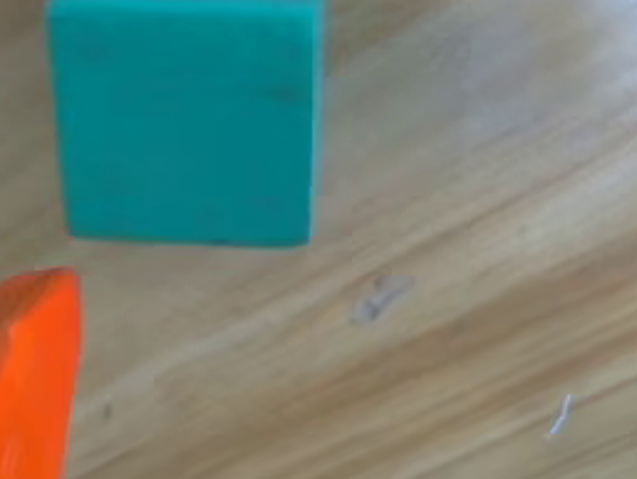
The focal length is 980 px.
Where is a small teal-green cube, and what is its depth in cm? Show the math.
Pixel: (182, 43)
Edge pixels: (55, 87), (320, 96)
Size in the image = sqrt((320 - 55)**2 + (96 - 87)**2) = 265 px
Actual size ~ 4.0 cm
Depth = focal length * actual size / size in the image = 980 * 4.0 / 265 = 14.8 cm
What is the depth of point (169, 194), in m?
0.15
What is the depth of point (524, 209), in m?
0.20
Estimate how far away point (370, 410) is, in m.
0.23
